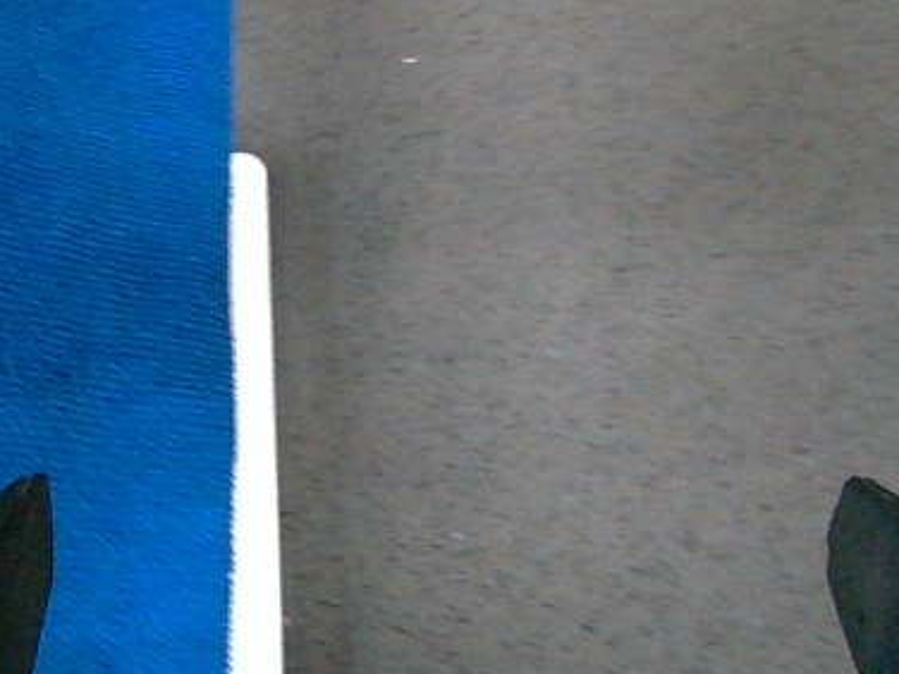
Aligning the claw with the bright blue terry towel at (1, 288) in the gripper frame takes 8.3 cm to the left and 2.9 cm down.
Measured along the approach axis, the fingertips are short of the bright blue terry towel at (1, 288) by 10.5 cm.
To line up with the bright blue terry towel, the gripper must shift left.
